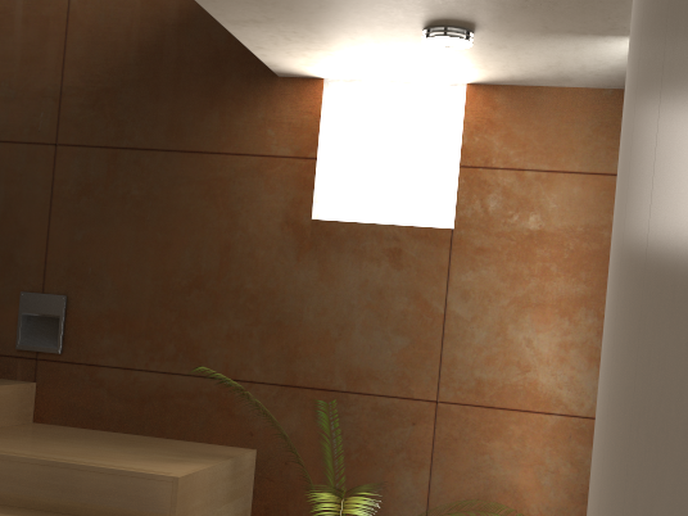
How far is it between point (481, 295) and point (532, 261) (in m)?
0.24

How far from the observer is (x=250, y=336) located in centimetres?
485

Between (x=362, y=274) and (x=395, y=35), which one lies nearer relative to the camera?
(x=395, y=35)

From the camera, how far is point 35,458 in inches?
155

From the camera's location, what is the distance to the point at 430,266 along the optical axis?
15.5ft

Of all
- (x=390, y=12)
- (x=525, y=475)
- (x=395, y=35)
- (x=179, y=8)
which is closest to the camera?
(x=390, y=12)

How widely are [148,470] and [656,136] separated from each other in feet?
9.27

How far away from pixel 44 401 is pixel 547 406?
7.22 ft

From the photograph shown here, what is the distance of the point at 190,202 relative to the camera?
4.95 meters

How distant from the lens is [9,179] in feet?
16.8

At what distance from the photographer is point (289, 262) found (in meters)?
4.85

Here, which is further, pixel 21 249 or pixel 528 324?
pixel 21 249

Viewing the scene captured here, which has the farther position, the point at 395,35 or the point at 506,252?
the point at 506,252

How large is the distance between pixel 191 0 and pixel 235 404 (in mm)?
1776

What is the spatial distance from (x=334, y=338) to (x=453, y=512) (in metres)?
0.89

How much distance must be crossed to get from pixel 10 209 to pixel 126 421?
3.63 feet

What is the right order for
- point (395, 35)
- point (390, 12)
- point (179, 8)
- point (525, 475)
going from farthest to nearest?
point (179, 8), point (525, 475), point (395, 35), point (390, 12)

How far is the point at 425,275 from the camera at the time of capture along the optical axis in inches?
186

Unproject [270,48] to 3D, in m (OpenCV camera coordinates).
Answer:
(-0.29, -0.80, 4.40)

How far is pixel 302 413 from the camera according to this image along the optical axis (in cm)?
479

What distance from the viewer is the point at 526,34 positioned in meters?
3.91

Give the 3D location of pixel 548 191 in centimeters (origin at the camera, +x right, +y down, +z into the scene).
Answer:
(82, -26, 466)

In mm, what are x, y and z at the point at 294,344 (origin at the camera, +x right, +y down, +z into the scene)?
(-210, 368, 4817)
